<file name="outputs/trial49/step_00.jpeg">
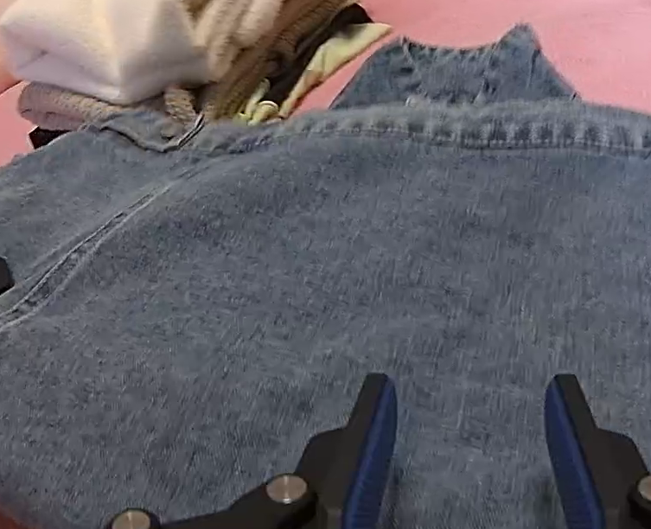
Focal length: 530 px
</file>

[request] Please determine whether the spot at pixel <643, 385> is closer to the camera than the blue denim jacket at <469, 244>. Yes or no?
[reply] Yes.
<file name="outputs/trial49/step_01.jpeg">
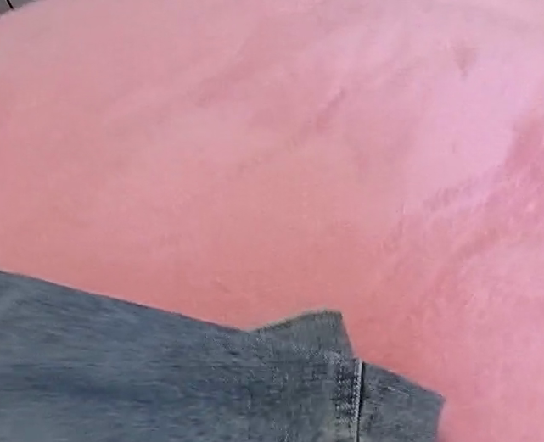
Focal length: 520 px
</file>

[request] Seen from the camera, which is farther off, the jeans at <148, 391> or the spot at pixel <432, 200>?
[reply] The spot at pixel <432, 200>.
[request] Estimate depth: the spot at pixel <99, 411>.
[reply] 20.9 cm.
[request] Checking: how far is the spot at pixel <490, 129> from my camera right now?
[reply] 36.2 cm.
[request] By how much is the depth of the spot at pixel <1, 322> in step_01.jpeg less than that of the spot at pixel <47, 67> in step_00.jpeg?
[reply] 16.8 cm.
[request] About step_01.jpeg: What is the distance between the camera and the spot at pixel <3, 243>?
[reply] 39.3 cm.
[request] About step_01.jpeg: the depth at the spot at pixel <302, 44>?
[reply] 52.8 cm.
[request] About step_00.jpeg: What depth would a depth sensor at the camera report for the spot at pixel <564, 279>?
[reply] 17.6 cm.
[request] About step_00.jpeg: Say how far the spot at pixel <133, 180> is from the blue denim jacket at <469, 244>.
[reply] 17.4 cm.
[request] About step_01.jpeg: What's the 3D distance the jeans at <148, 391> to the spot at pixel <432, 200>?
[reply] 20.8 cm.
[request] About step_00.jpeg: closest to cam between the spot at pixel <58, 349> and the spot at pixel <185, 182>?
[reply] The spot at pixel <58, 349>.
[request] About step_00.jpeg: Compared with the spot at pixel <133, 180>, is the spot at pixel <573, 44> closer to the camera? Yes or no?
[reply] No.
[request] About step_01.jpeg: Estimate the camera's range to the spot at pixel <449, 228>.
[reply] 29.8 cm.
